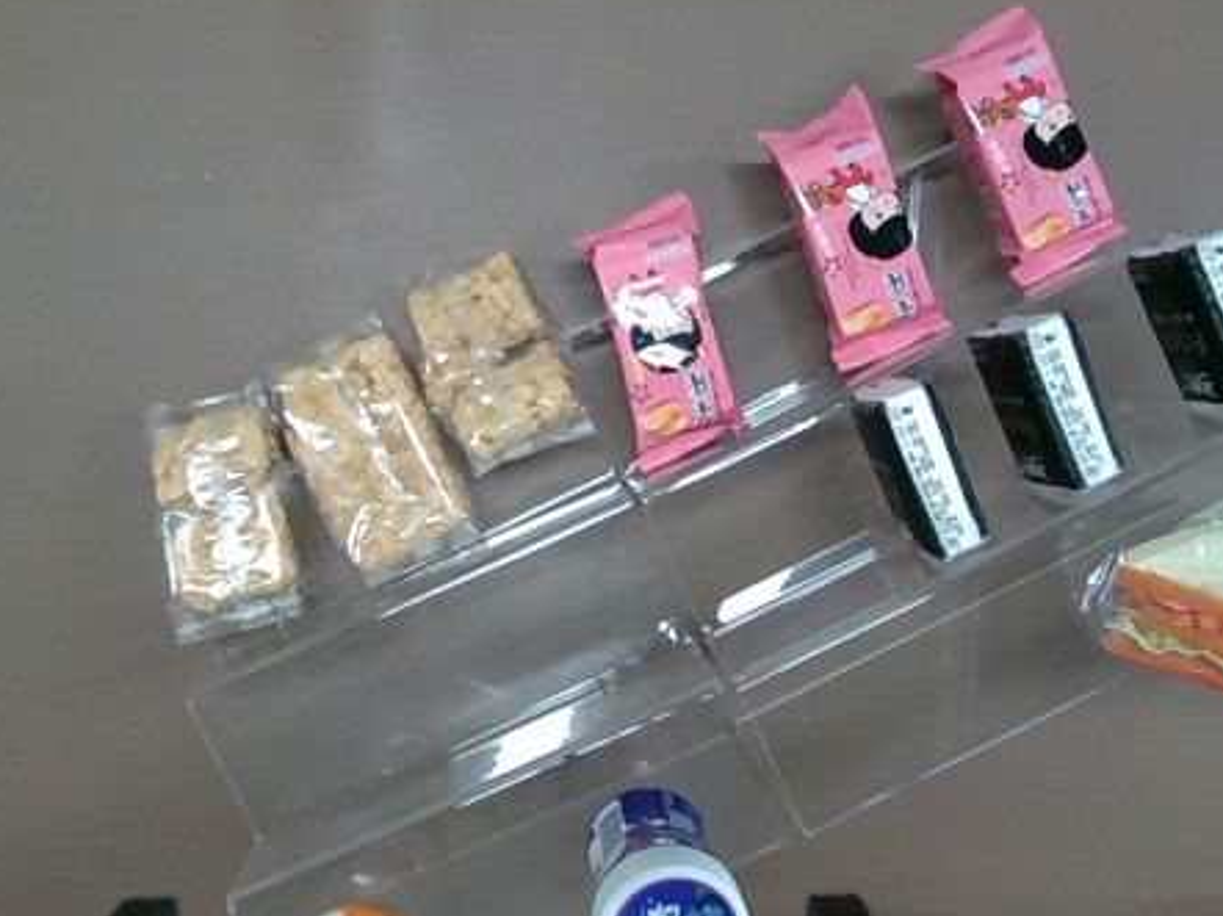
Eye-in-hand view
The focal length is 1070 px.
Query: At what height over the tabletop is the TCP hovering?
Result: Approximately 0.430m.
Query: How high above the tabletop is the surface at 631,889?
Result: Approximately 0.230m.
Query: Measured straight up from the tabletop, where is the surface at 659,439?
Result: Approximately 0.062m.
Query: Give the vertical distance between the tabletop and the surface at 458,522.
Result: Approximately 0.053m.
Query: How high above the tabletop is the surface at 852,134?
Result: Approximately 0.065m.
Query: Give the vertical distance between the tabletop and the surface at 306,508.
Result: Approximately 0.016m.
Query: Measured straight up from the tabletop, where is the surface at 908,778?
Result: Approximately 0.000m.
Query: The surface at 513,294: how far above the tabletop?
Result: Approximately 0.032m.
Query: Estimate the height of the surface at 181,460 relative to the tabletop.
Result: Approximately 0.049m.
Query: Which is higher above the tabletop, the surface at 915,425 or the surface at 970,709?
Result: The surface at 915,425.
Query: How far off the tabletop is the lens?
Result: Approximately 0.578m.
